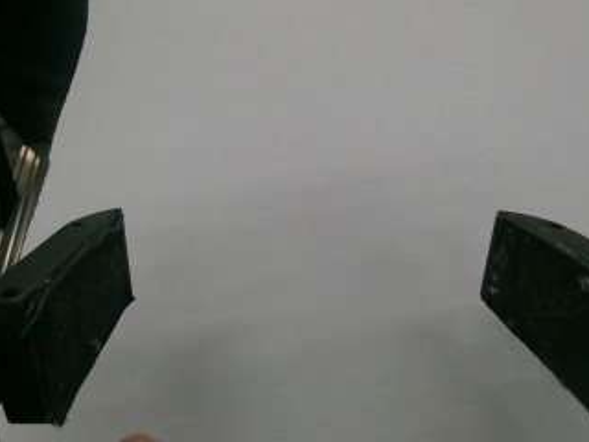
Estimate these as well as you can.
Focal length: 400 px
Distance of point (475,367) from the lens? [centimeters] 11.6 cm from the camera.
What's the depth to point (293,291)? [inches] 5.3 in from the camera.
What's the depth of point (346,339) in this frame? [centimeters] Roughly 12.5 cm.
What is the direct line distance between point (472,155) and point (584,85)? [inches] Estimated: 2.4 in.
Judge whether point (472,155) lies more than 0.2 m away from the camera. No
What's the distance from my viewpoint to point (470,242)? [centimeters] Estimated at 13.8 cm.
